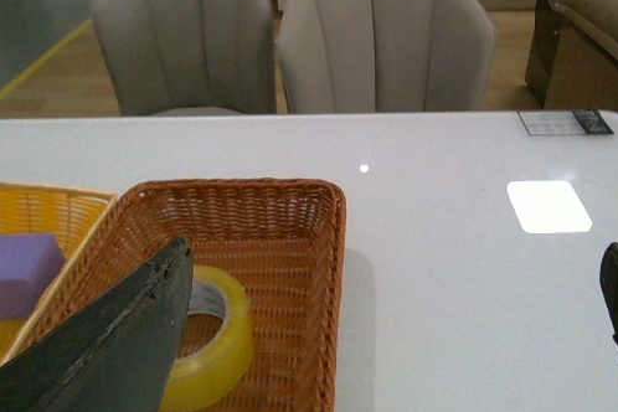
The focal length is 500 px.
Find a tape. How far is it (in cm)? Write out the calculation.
Pixel: (214, 344)
Opposite edges: (199, 410), (232, 276)
Apparent size = √((232 - 199)² + (410 - 276)²) = 138 px
Actual size ≈ 10.6 cm
Depth = focal length × actual size / apparent size = 500 × 10.6 / 138 = 38.4 cm
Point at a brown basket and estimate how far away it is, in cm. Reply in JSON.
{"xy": [271, 215], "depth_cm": 53.7}
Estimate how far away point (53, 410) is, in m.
0.061
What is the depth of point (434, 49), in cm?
107.9
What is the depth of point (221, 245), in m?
0.545
